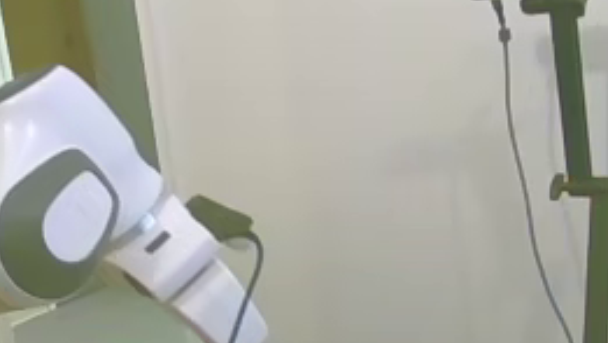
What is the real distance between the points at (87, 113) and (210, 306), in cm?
16.7
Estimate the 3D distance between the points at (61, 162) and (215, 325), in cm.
16.5
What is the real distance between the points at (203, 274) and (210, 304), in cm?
2.3
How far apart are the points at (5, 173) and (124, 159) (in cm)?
10.0
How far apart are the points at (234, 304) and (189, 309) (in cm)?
3.4
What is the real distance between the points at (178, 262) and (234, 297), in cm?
5.1
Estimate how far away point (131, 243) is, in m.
0.692
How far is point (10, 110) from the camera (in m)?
0.632
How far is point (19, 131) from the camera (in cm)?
62.8
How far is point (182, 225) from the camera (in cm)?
68.6
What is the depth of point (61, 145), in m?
0.639
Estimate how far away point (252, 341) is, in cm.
69.2
